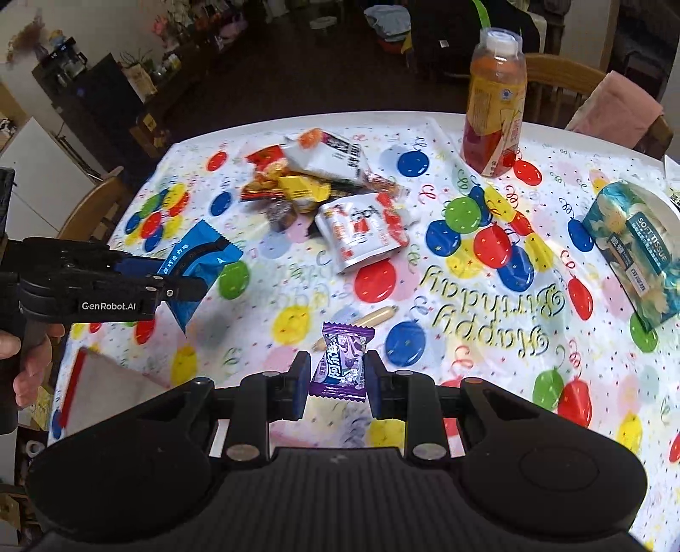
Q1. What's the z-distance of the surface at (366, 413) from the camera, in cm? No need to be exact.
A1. Along the camera's viewing axis, the surface at (366, 413) is 27 centimeters out.

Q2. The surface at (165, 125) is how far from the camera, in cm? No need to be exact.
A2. The z-distance from the camera to the surface at (165, 125) is 206 centimeters.

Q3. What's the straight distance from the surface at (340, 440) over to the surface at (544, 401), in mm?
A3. The vector from the surface at (340, 440) to the surface at (544, 401) has a length of 193 millimeters.

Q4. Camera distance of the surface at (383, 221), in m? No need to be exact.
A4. The distance from the camera to the surface at (383, 221) is 0.32 meters.

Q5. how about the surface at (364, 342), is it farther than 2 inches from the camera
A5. yes

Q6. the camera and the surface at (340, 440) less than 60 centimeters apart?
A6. yes

